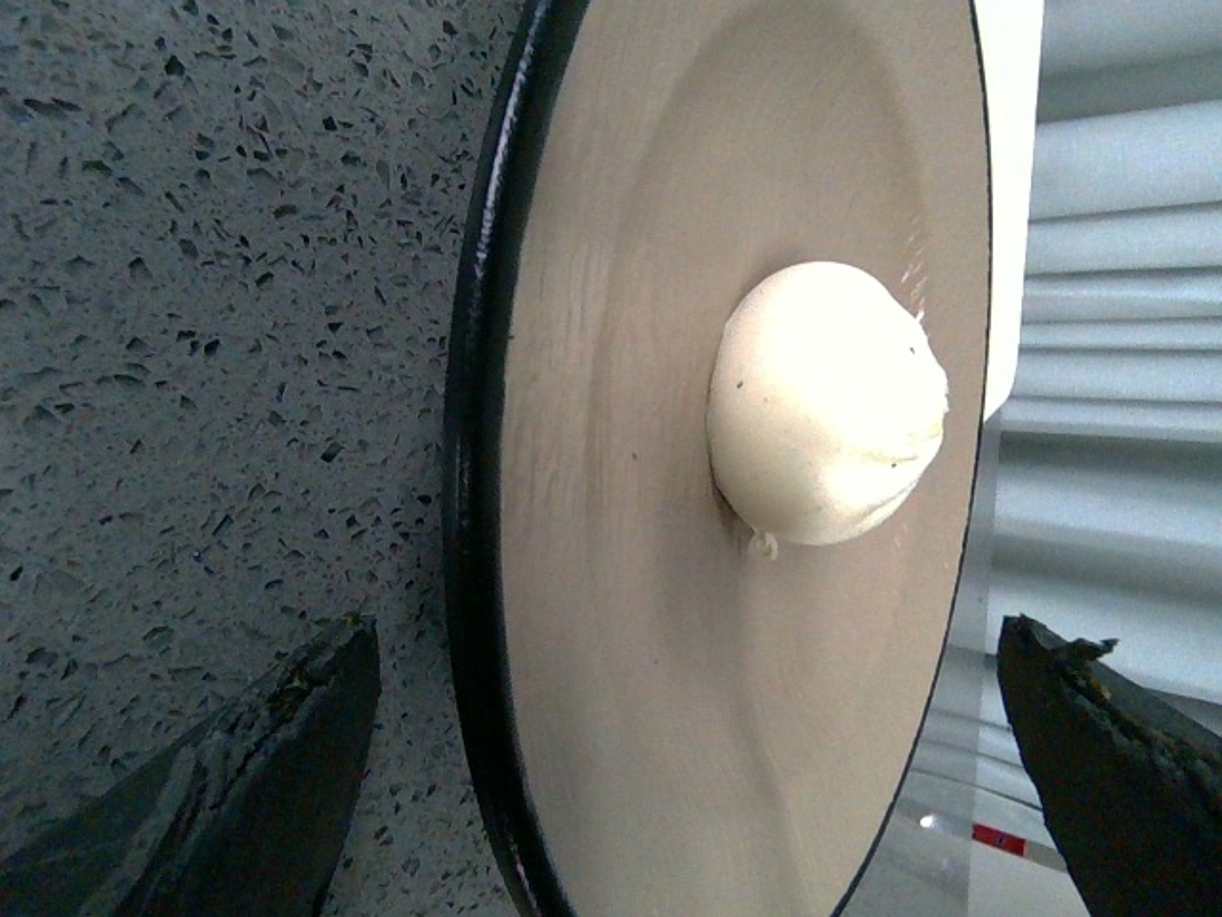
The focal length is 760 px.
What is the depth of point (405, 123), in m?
0.11
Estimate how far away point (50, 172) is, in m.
0.08
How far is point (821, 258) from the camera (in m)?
0.18
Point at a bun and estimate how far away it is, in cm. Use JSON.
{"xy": [823, 405], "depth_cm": 13.3}
